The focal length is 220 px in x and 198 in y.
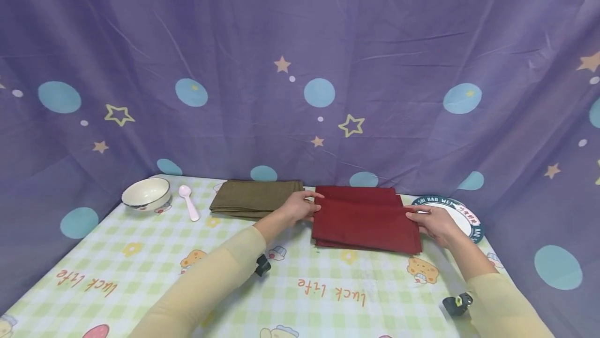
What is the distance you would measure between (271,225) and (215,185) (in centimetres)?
33.7

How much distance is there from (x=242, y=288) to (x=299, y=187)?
315 millimetres

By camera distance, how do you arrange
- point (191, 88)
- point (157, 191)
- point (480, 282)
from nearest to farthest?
point (480, 282), point (191, 88), point (157, 191)

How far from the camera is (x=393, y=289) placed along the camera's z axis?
0.465 m

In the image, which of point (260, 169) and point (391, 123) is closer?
point (391, 123)

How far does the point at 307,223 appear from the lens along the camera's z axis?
1.926ft

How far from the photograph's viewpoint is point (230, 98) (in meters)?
0.532

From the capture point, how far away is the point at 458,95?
1.634 ft

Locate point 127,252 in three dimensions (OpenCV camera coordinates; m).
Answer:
(-0.412, 0.213, 0.515)

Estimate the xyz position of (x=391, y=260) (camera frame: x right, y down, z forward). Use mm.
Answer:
(196, 234, 515)

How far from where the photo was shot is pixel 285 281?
18.55 inches

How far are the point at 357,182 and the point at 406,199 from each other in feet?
0.492

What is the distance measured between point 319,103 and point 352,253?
39.8cm

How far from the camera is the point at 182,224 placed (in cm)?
58.4

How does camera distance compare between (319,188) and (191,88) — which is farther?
(319,188)

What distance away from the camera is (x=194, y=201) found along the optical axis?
639mm

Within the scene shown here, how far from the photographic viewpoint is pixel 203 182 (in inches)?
28.11

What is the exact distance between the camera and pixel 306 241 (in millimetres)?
550

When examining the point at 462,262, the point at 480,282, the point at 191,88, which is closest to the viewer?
the point at 480,282

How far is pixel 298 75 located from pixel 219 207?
1.368ft

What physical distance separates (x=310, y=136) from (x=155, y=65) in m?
0.391

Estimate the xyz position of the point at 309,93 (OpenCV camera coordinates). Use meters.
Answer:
(0.007, -0.196, 0.518)

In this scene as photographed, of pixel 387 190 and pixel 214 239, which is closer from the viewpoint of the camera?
pixel 214 239
